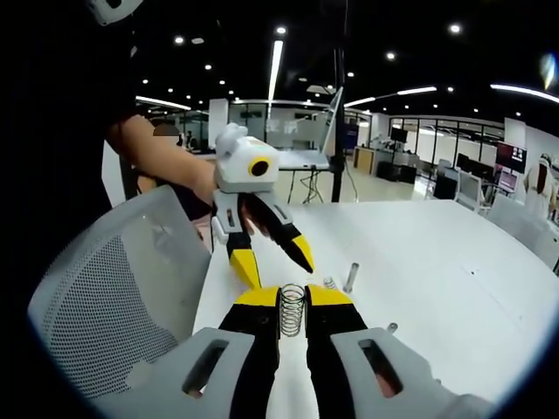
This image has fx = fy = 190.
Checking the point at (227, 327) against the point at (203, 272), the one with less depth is the point at (227, 327).
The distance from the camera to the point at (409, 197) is 330 cm.
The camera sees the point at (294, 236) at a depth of 22 cm.
